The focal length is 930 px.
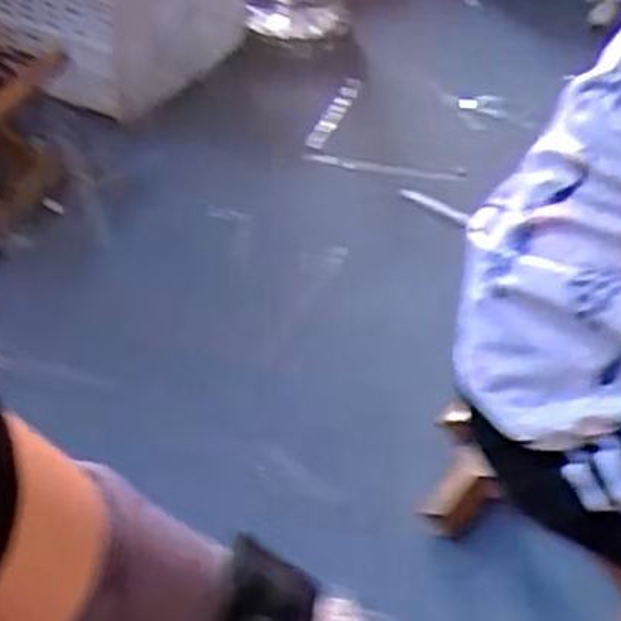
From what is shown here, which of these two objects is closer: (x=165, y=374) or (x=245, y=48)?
(x=165, y=374)

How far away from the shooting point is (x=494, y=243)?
29.04 inches

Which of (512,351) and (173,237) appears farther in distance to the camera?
(173,237)

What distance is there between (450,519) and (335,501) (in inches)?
4.83

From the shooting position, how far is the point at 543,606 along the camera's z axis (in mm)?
911

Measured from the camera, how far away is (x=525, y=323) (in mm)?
679

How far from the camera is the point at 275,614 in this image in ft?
1.321

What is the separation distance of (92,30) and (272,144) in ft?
1.053

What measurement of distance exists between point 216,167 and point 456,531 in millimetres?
740

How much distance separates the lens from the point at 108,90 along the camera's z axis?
1405 millimetres

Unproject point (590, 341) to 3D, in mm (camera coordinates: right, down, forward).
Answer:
(196, 22, 643)

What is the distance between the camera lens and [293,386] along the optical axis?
4.056 ft

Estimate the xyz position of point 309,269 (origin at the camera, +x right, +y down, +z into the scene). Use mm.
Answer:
(-1, -61, 1360)

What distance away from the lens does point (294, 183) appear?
1442mm

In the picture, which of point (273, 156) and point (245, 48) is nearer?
point (273, 156)

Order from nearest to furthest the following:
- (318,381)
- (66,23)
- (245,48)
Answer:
(318,381) < (66,23) < (245,48)

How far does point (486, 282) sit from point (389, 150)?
826mm

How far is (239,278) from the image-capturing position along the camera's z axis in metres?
1.354

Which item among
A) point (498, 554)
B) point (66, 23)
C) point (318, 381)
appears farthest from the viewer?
point (66, 23)

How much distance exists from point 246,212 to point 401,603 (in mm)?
634

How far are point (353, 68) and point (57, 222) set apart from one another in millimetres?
610

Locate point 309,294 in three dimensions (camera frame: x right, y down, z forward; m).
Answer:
(-0.001, -0.023, 1.346)

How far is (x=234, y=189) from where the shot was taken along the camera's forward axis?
1.436m
